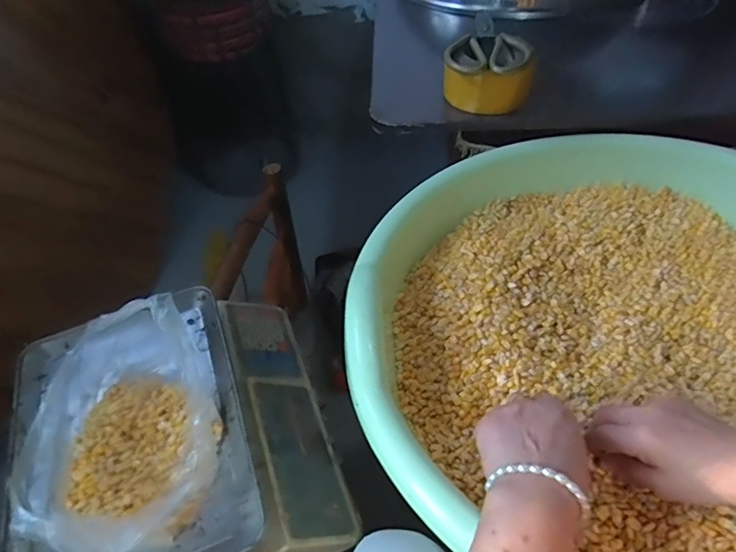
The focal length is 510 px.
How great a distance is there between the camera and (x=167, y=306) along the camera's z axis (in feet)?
1.492

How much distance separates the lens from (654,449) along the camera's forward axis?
0.381 meters

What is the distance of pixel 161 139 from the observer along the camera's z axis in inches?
54.88

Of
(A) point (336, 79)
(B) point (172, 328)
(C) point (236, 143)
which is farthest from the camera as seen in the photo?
(A) point (336, 79)

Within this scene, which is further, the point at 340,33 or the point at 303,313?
the point at 340,33

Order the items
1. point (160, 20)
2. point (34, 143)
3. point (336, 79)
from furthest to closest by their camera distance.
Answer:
point (336, 79) → point (160, 20) → point (34, 143)

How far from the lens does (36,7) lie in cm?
109.7

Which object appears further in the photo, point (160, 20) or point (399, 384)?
point (160, 20)

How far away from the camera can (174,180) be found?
4.730ft

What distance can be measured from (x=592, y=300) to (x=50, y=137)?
45.99 inches

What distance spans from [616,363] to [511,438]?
225 mm

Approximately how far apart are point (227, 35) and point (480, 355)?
3.907 feet

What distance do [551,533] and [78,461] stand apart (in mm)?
452

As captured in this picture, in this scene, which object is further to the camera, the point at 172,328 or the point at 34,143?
the point at 34,143

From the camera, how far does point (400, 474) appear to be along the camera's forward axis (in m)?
0.405

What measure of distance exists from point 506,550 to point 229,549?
0.269 meters

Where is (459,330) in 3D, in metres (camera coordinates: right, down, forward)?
(0.100, 0.059, 0.552)

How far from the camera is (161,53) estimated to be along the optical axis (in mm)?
1330

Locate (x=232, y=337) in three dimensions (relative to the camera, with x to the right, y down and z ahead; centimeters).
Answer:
(-17.2, 7.8, 64.4)

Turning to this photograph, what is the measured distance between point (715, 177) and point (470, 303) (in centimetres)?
35.4

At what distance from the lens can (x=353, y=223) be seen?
1.414 metres

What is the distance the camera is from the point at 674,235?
644 millimetres

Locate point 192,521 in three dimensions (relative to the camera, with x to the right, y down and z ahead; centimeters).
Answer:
(-16.4, 23.0, 47.5)
